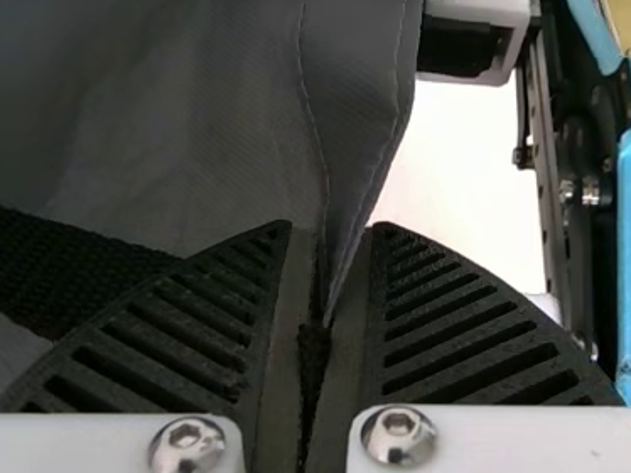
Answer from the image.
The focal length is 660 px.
Point column 132, row 149 — depth? A rough figure will do. Write numbers in words. Answer: twenty-three centimetres
How far into the scene is point column 496, row 210, counting from the camera? A rough figure will do. Write numbers in words. Answer: fifty-one centimetres
Give the 3D distance separating point column 464, row 196 and point column 473, row 220. A rough figure will do. Write numbers in words. Answer: two centimetres
